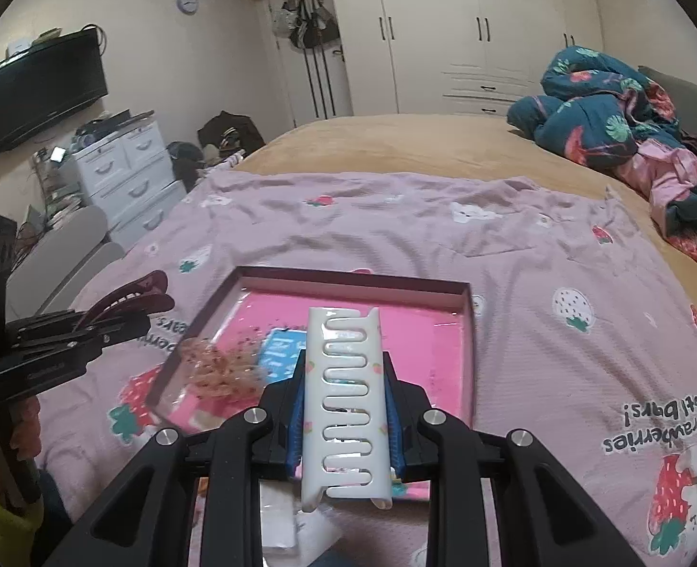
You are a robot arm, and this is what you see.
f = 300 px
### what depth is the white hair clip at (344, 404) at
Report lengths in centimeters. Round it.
Close to 9 centimeters.

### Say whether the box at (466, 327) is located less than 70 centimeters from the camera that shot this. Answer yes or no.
Yes.

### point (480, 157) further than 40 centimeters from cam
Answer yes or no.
Yes.

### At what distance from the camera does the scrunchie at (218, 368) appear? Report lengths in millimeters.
The camera is 265 millimeters from the scrunchie at (218, 368).

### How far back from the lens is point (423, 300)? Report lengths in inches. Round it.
13 inches, roughly.

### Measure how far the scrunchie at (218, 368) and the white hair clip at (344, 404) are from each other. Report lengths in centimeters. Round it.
Somewhere around 22 centimeters.

